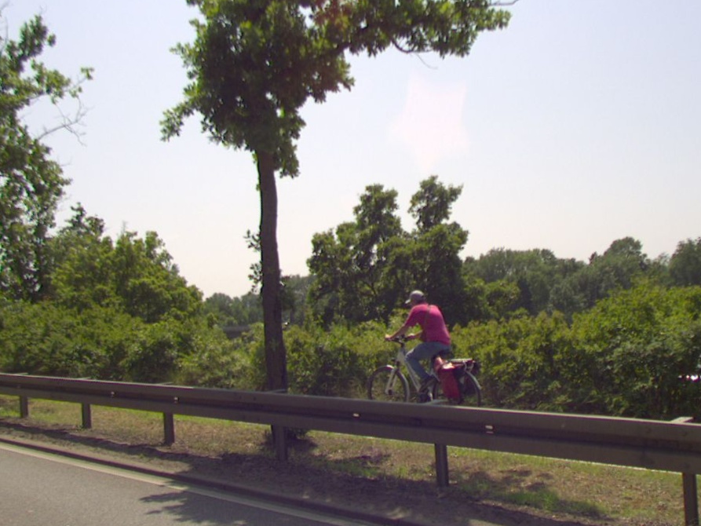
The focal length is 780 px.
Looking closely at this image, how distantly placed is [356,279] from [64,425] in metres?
9.32

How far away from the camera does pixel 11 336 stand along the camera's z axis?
73.4ft

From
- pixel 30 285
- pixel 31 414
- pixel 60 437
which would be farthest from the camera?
pixel 30 285

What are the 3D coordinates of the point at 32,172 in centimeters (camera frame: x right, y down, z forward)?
(-826, -226, 2055)

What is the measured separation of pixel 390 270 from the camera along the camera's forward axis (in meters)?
21.2

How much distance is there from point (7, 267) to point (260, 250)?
21.2 metres

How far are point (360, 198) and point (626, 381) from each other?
39.7ft

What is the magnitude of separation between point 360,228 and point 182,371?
7.02m

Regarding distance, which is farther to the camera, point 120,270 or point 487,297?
point 120,270

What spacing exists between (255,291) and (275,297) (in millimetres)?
258

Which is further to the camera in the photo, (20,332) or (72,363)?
(20,332)

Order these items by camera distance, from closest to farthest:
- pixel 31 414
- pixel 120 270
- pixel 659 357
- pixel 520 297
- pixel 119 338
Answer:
pixel 659 357
pixel 31 414
pixel 119 338
pixel 520 297
pixel 120 270

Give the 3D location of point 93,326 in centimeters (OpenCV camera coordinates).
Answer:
(-667, 164, 2030)

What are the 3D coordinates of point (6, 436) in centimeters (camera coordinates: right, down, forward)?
(-459, 226, 1032)

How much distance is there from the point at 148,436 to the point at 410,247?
33.5 feet

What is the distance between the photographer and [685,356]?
859 cm

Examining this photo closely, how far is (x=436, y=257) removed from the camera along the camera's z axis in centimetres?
2075

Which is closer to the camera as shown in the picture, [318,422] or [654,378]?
[318,422]

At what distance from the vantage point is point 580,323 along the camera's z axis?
1118 centimetres

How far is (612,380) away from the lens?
945 cm

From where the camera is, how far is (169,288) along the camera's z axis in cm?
2475

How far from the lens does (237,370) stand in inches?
579

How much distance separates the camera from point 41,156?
652 inches
